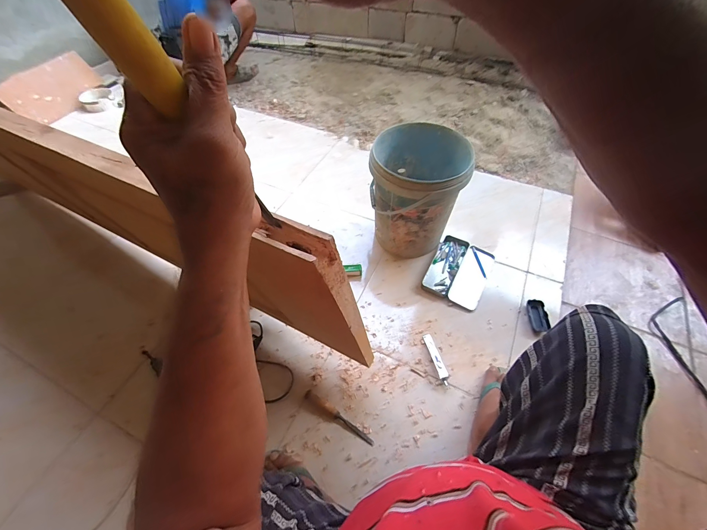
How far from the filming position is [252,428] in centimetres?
27.0

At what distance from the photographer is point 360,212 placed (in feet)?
4.081

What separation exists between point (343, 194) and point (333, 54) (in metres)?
1.444

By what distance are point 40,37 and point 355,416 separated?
2.499 metres

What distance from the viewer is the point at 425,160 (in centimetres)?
106.9

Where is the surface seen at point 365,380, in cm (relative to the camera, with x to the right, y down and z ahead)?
(3.4, 33.6, 89.0)

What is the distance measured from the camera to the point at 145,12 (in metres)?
1.971

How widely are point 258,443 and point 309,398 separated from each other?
619 millimetres

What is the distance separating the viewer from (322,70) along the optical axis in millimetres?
2028

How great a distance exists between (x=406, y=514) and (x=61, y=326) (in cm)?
118.3

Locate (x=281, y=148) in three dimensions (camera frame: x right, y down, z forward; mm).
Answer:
(-362, -586, 1548)

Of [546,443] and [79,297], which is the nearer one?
[546,443]

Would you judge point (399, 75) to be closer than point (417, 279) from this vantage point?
No

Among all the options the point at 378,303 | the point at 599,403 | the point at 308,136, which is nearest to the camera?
the point at 599,403

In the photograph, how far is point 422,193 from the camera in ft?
2.835

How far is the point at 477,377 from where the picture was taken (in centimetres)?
89.3

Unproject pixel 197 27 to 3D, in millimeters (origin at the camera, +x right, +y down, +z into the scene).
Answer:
(-92, -140, 180)

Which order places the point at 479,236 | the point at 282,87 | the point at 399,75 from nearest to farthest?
the point at 479,236, the point at 282,87, the point at 399,75

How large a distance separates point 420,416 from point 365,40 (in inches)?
101.88

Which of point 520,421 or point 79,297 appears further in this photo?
point 79,297

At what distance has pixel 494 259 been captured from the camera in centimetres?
112.6

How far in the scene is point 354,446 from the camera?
2.613 feet

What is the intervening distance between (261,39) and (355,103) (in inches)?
41.23
